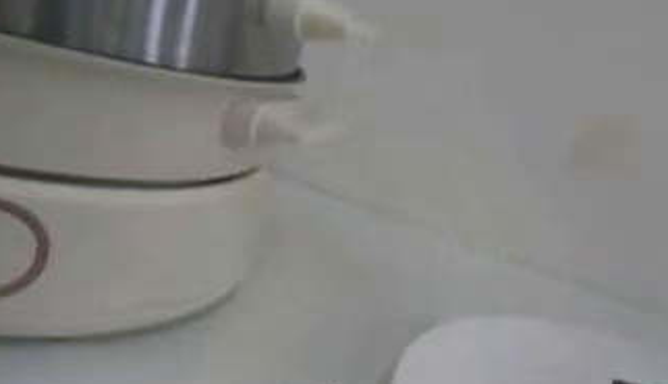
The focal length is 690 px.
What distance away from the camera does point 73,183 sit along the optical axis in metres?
0.341

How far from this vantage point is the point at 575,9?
0.649 metres

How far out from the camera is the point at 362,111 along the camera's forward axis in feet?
2.412

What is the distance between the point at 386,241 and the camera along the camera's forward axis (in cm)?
65.7

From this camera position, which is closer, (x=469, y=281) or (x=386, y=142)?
(x=469, y=281)

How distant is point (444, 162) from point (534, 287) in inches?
6.44

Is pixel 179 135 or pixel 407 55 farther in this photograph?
pixel 407 55

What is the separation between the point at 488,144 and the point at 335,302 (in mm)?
285

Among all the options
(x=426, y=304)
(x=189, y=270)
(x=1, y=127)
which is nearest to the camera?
(x=1, y=127)

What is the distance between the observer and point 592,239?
0.683 m

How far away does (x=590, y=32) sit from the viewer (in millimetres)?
648

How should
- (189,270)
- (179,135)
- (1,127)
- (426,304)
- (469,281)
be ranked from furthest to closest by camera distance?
(469,281), (426,304), (189,270), (179,135), (1,127)

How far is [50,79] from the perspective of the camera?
31.4 centimetres

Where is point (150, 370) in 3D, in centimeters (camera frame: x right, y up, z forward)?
(-9.5, -9.4, 37.3)

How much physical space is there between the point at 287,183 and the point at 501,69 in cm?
25.3

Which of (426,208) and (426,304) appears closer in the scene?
(426,304)

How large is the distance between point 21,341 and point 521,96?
49.7 centimetres

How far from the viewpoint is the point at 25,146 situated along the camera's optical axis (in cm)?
32.5

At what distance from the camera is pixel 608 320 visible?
61.0 cm

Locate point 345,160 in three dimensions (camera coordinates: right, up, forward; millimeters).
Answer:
(15, 33, 749)

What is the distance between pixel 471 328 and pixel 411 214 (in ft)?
0.968

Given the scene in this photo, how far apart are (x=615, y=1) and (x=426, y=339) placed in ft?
1.347

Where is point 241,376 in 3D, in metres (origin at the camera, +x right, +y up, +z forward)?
(-0.050, -0.102, 0.385)
